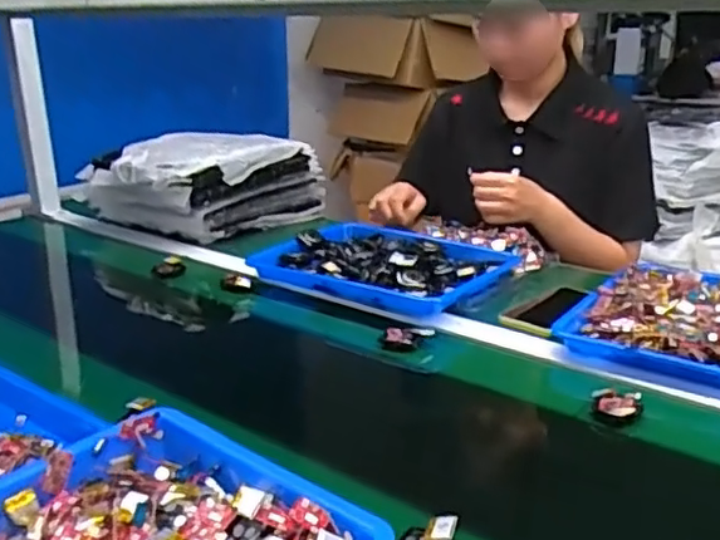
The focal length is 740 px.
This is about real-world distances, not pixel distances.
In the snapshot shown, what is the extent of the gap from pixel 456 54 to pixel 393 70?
197mm

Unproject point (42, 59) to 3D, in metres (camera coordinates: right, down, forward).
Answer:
(-0.553, -0.367, 1.318)

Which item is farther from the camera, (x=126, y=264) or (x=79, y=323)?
(x=79, y=323)

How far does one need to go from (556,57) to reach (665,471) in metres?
0.723

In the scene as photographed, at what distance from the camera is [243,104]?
2.027 m

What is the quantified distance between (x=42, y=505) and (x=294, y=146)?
87.6cm

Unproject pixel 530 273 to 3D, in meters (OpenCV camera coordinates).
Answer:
(0.235, 0.004, 1.016)

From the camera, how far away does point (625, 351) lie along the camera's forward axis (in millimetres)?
762

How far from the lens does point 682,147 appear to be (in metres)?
1.488

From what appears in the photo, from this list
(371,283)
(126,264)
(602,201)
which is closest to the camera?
(371,283)

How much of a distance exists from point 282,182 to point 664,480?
833 millimetres

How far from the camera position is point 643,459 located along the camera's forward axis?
1284mm

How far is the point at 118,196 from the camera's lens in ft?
3.925

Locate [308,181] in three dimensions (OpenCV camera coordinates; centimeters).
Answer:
(-9.2, -15.8, 133.5)

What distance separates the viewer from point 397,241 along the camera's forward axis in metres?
1.012

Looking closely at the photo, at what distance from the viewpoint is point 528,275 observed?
40.02 inches

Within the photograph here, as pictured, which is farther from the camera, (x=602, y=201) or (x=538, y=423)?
(x=538, y=423)

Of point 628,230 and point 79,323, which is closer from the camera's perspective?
point 628,230

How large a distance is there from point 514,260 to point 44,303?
90.1cm

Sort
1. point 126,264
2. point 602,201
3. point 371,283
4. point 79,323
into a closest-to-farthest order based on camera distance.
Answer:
point 371,283
point 602,201
point 126,264
point 79,323

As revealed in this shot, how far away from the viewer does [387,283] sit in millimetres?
923

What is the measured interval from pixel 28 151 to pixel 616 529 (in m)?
1.224

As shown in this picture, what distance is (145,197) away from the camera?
117.4 cm
